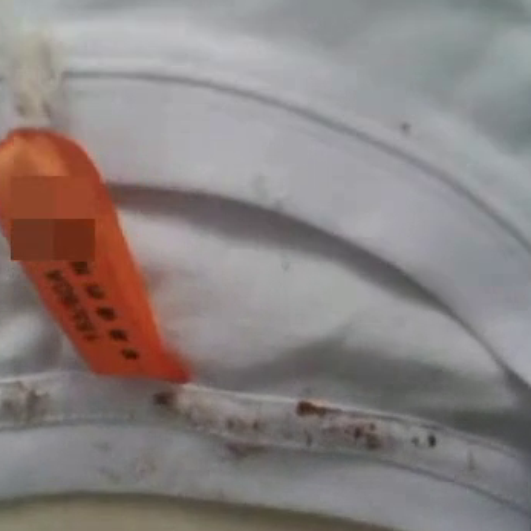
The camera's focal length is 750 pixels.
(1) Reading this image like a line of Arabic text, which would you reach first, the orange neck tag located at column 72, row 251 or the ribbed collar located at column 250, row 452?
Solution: the ribbed collar
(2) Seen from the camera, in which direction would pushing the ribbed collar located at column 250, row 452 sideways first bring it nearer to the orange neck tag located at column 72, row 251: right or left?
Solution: left
